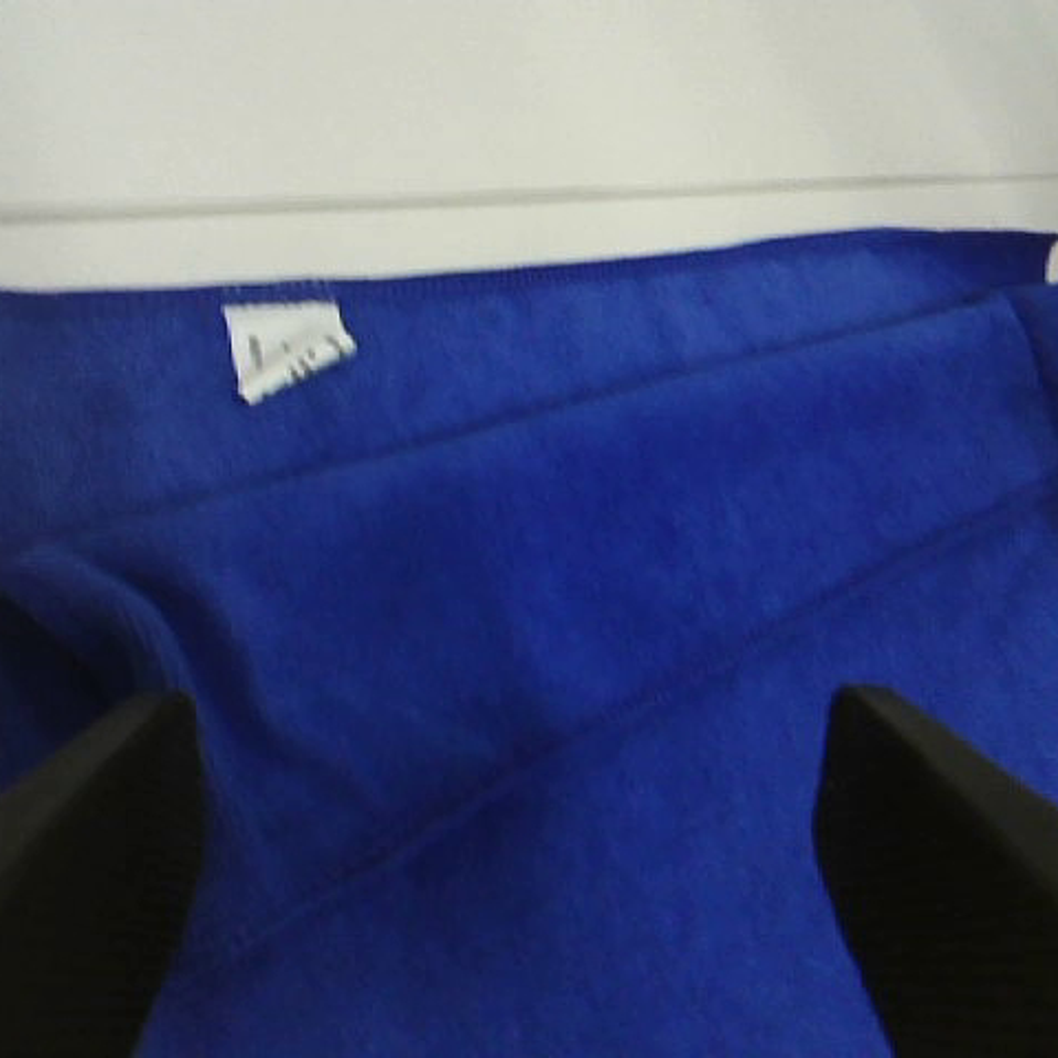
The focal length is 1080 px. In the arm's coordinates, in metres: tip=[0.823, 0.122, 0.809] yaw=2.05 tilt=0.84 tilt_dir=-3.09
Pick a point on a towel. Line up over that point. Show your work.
Towel: pixel (644, 662)
Going straight down, the gripper lands at: (293, 823)
Offset right in the picture ~ 0.077 m
Offset up in the picture ~ 0.038 m
Picture right, in the arm's axes = (cos(yaw), sin(yaw)) = (cos(2.05), sin(2.05)) = (-0.461, 0.887)
Picture up, in the arm's axes = (-sin(yaw), cos(yaw)) = (-0.887, -0.461)
Move = offset right * picture right + offset up * picture up = 0.077 * (-0.461, 0.887) + 0.038 * (-0.887, -0.461) = (-0.069, 0.051) m
Target = tip + move = (0.823, 0.122) + (-0.069, 0.051) = (0.754, 0.173) m
Length of the move = sqrt((-0.069)**2 + 0.051**2) = 0.086 m
Already lined up (within 0.02 m)? 0.086 >= 0.02, so no
